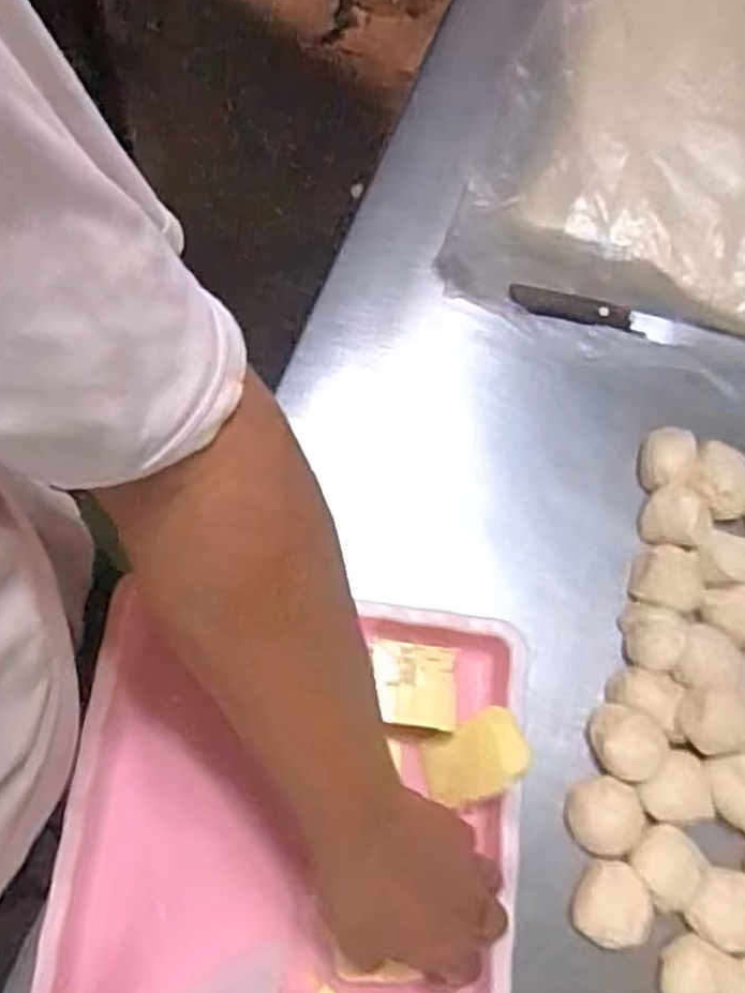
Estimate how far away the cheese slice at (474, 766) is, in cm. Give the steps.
Endpoints: (425, 791), (526, 740)
True span ≈ 7.2 cm
Span in the image = sqrt((526 - 425)^2 + (791 - 740)^2) = 113 px
Focal length ≈ 830 px
Distance from the camera = focal length * true span / span in the image = 830 * 7.2 / 113 = 52.9 cm
